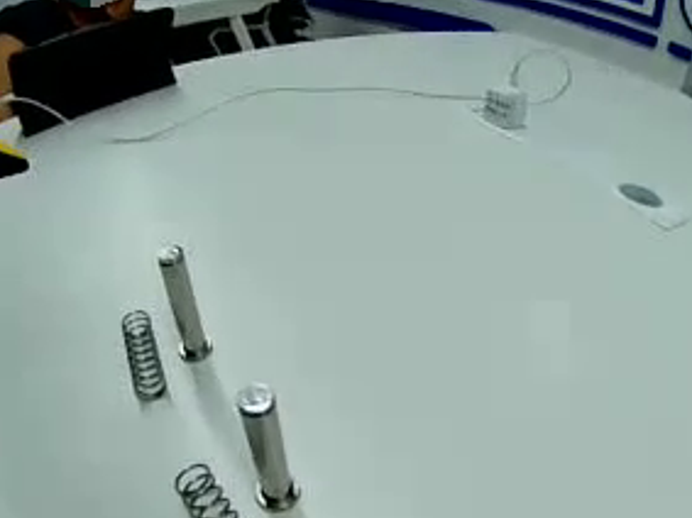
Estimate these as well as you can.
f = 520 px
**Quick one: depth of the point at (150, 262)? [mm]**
Roughly 309mm

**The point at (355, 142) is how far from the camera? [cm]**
Roughly 45.7cm

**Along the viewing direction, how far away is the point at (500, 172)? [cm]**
Roughly 41.0cm

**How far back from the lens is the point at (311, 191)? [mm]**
Roughly 378mm

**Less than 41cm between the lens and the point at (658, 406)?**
Yes

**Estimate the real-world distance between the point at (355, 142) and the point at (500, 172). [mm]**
Roughly 130mm

